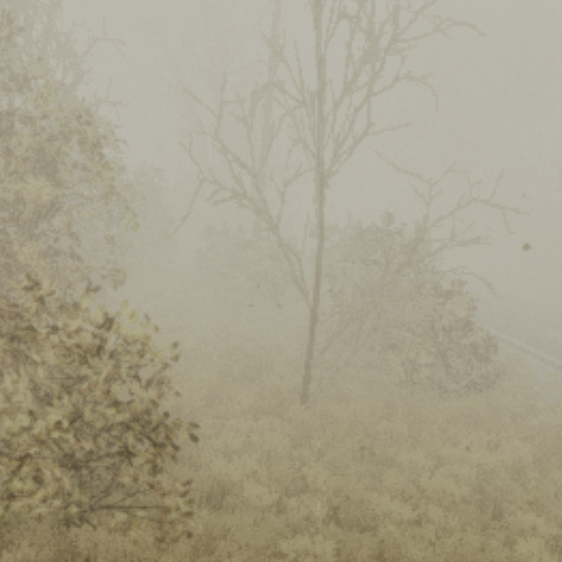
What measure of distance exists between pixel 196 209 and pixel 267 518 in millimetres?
32623

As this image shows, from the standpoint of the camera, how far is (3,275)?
371 inches

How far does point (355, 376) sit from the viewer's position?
14.1 m

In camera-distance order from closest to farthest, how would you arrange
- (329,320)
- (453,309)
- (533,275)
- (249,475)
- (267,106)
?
(249,475) < (453,309) < (329,320) < (267,106) < (533,275)

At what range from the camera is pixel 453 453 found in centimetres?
968

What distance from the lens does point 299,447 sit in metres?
9.90

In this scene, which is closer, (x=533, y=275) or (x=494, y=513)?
(x=494, y=513)

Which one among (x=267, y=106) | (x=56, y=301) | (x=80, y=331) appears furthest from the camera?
(x=267, y=106)

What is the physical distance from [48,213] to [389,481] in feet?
18.7

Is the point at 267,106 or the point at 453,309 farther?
the point at 267,106

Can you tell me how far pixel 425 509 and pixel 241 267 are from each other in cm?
1438

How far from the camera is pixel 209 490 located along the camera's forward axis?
8.22m

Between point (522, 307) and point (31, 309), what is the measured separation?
2530 centimetres

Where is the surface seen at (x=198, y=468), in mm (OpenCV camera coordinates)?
(-1079, 2491, 8761)

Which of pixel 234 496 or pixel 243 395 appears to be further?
pixel 243 395

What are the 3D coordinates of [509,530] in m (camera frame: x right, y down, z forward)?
(2.82, 3.09, 7.97)

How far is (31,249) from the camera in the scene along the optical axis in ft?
30.8

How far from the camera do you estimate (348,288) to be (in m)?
17.1

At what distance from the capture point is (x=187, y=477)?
8.24 m
